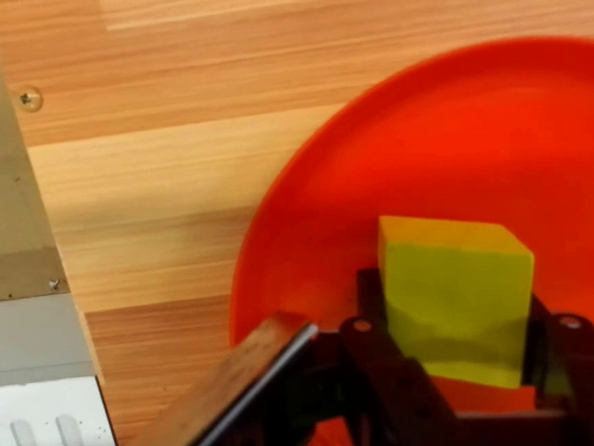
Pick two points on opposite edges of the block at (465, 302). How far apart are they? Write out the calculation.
Real size ≈ 4.0 cm
Opposite edges: (384, 296), (529, 308)
Apparent size = sqrt((529 - 384)^2 + (308 - 296)^2) = 145 px
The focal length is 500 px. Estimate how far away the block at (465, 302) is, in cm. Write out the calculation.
Distance from the camera = focal length * real size / apparent size = 500 * 4.0 / 145 = 13.8 cm
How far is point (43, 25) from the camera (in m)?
0.17
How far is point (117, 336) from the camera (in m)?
0.20
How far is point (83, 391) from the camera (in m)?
0.22
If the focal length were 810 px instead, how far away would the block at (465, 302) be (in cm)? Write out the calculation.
Distance from the camera = focal length * real size / apparent size = 810 * 4.0 / 145 = 22.3 cm
